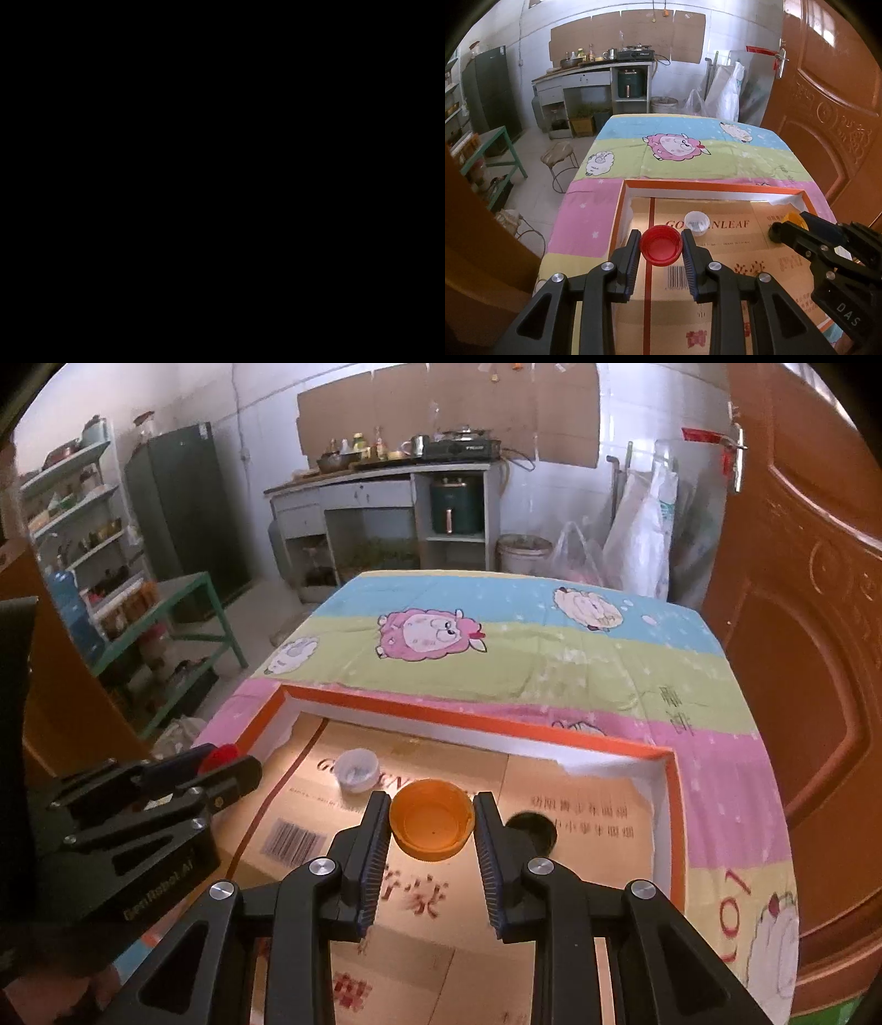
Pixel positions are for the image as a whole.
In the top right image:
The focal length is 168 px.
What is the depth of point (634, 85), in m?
1.298
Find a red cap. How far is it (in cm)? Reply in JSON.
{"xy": [660, 245], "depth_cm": 11.8}
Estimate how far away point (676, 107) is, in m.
1.481
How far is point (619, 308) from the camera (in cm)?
13.0
